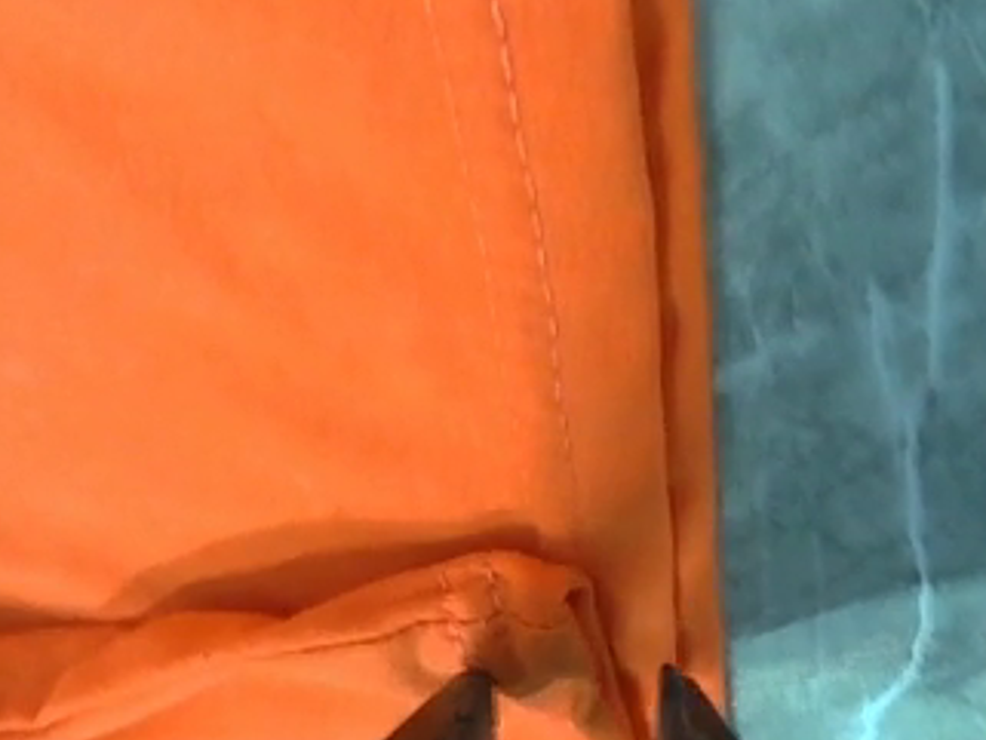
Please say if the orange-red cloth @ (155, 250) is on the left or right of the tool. Hmm, left.
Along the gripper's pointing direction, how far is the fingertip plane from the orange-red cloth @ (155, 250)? 2cm ahead.
